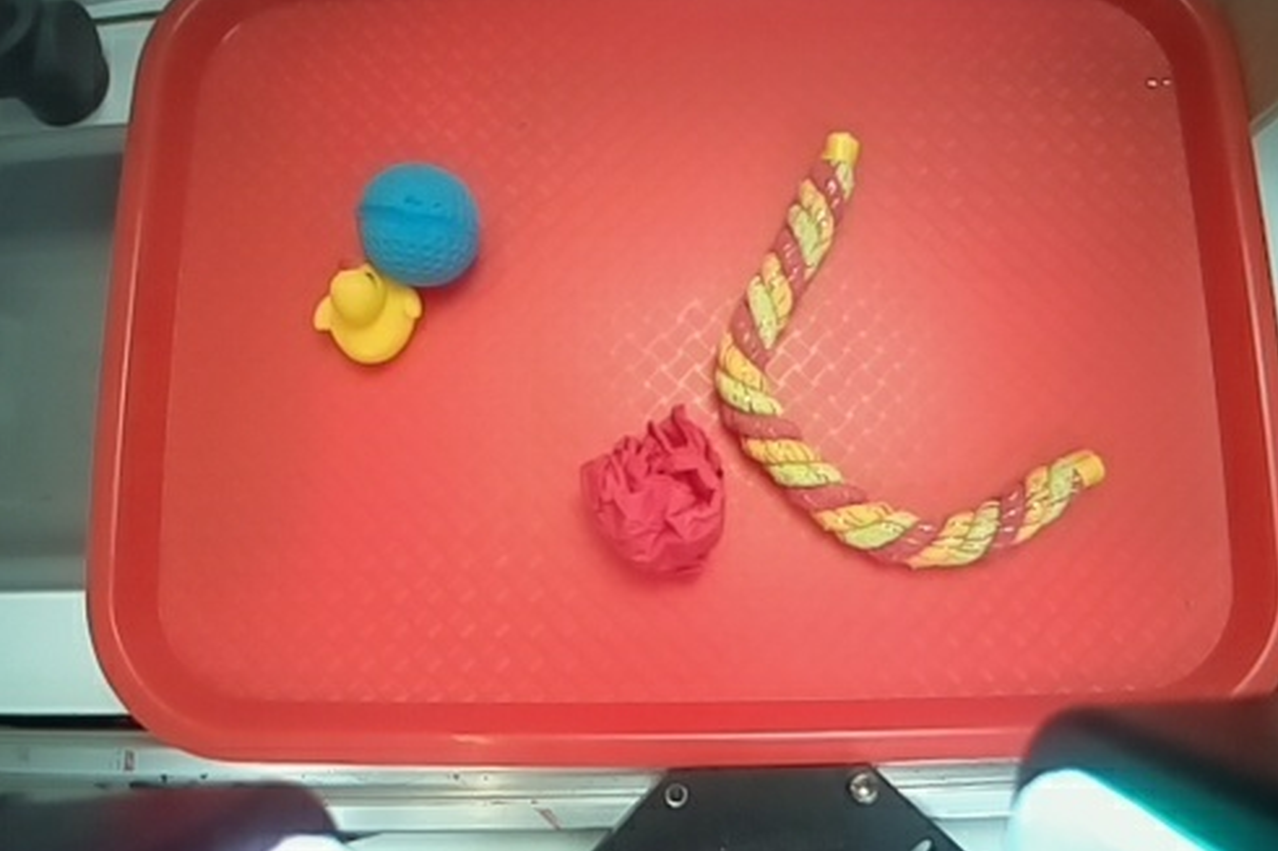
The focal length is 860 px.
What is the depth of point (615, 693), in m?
0.276
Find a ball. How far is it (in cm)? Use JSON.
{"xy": [417, 222], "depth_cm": 26.5}
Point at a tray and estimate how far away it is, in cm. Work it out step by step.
Pixel: (685, 659)
Edge pixels: (108, 343), (1276, 343)
Size in the image = 1276 - 108 = 1168 px
Actual size ≈ 39.3 cm
Distance from the camera = focal length · actual size / size in the image = 860 · 39.3 / 1168 = 28.9 cm
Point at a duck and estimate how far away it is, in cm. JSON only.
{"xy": [370, 316], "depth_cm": 27.7}
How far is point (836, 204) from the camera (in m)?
0.291
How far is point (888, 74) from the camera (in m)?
0.304
